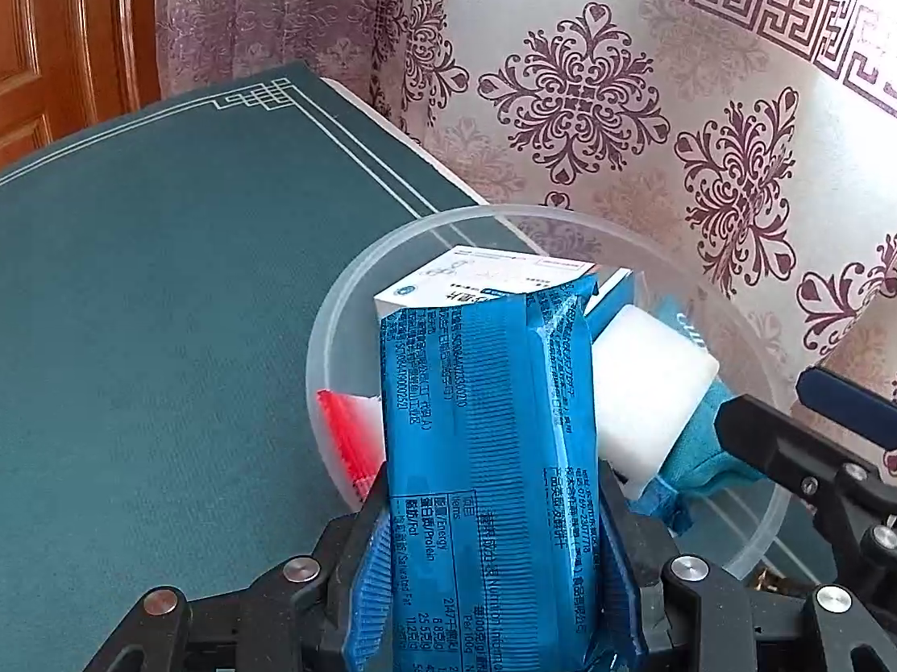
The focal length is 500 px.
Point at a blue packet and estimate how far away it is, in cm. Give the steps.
Location: (489, 402)
Endpoints: (390, 504), (597, 498)
Apparent size = sqrt((597 - 390)^2 + (504 - 498)^2) = 207 px
Actual size: about 4.2 cm
Depth = focal length * actual size / apparent size = 500 * 4.2 / 207 = 10.1 cm
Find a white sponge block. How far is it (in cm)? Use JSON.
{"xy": [650, 376], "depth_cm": 17.2}
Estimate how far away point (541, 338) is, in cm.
10.2
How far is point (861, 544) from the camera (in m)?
0.081
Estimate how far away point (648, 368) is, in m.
0.173
